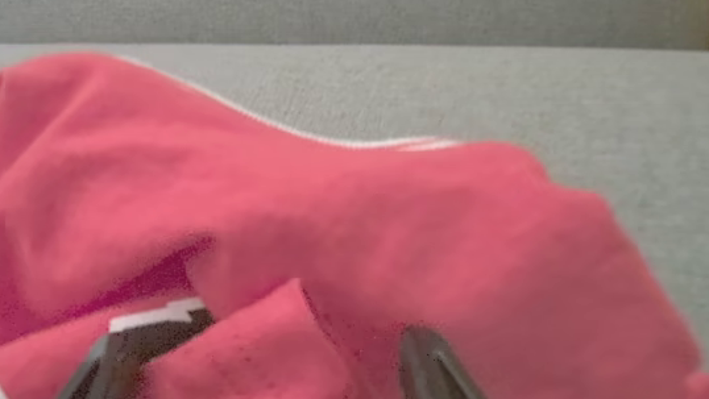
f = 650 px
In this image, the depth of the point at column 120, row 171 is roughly 4 inches.
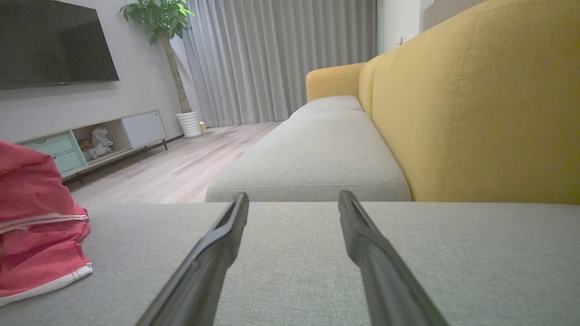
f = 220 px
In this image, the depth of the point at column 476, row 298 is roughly 7 inches.
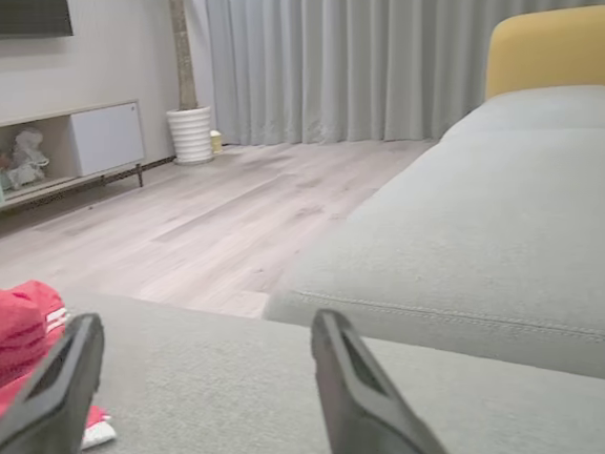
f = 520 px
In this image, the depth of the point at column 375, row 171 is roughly 113 inches.
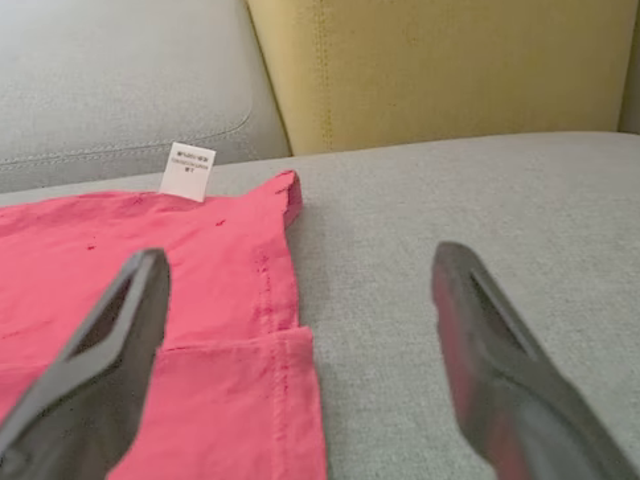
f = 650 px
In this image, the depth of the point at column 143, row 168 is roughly 24 inches.
